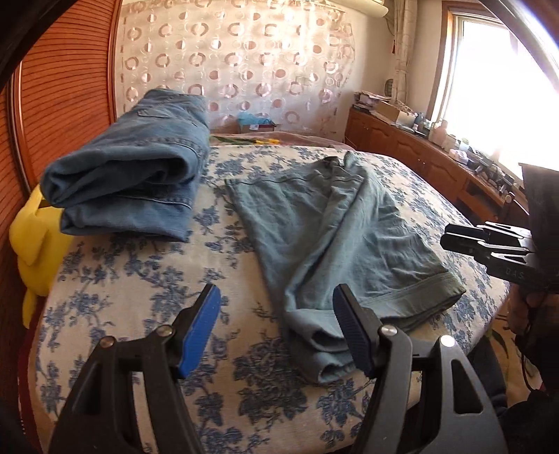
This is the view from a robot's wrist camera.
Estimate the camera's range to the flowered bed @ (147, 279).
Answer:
About 16.2 cm.
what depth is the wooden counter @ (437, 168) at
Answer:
The camera is 114.5 cm from the wooden counter @ (437, 168).
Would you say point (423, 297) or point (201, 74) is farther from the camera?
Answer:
It's point (201, 74).
